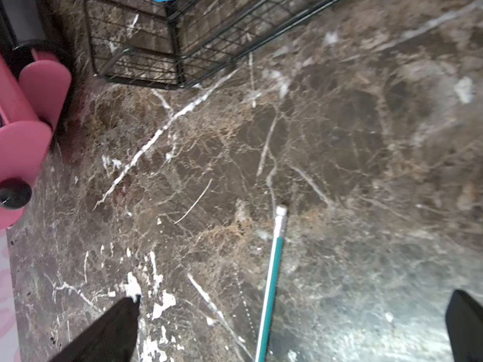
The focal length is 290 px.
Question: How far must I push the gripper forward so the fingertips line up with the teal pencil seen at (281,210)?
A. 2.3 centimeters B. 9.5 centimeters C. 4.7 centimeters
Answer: B. 9.5 centimeters

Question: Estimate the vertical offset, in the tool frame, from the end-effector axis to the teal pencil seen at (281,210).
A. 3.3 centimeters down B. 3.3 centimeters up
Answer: A. 3.3 centimeters down

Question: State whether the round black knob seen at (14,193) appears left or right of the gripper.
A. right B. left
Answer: B. left

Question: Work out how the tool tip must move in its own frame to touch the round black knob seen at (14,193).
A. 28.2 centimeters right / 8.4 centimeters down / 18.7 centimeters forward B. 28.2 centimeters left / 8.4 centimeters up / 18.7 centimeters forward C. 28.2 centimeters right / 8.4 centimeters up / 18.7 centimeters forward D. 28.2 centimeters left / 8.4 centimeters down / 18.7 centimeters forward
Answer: D. 28.2 centimeters left / 8.4 centimeters down / 18.7 centimeters forward

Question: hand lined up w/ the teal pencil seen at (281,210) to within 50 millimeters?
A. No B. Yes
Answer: B. Yes

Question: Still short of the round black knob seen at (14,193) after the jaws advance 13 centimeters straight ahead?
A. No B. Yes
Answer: B. Yes

